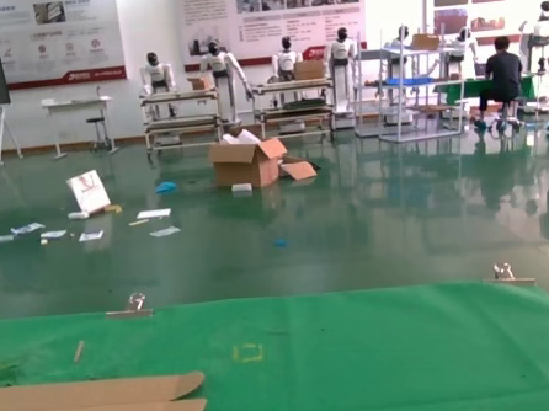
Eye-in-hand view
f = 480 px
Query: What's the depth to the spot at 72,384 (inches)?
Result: ~23 in
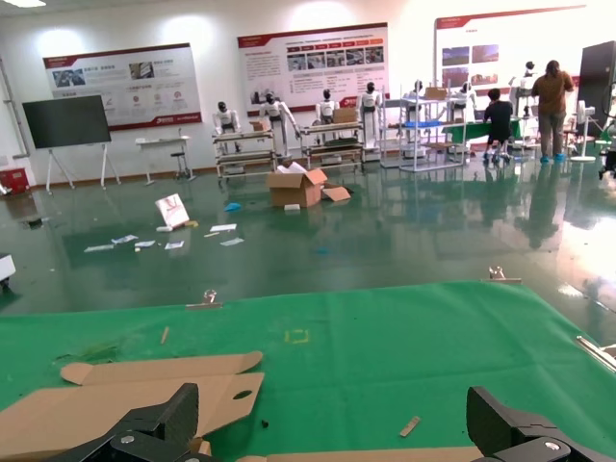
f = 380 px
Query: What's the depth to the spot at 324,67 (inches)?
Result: ~249 in
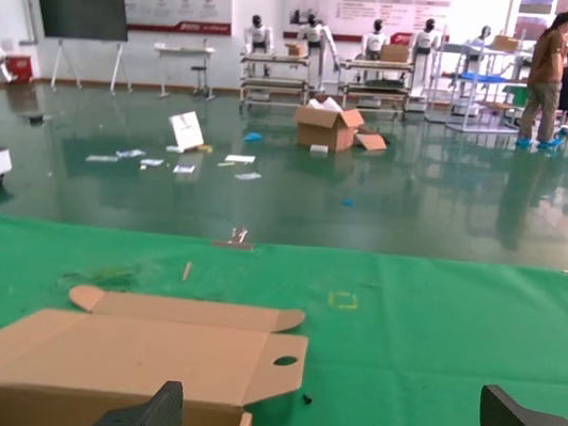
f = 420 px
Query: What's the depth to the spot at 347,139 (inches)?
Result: ~169 in
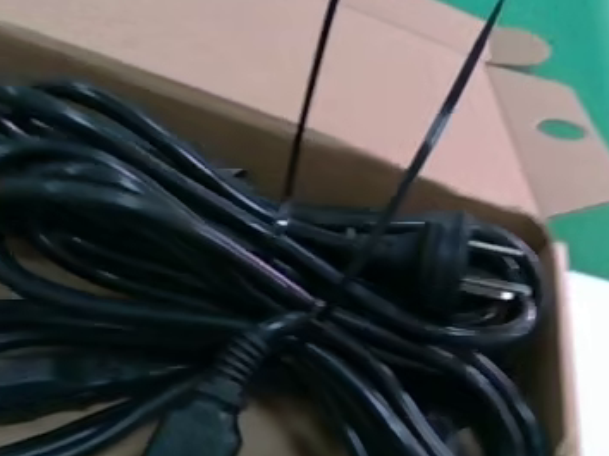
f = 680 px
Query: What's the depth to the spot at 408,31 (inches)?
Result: ~16 in
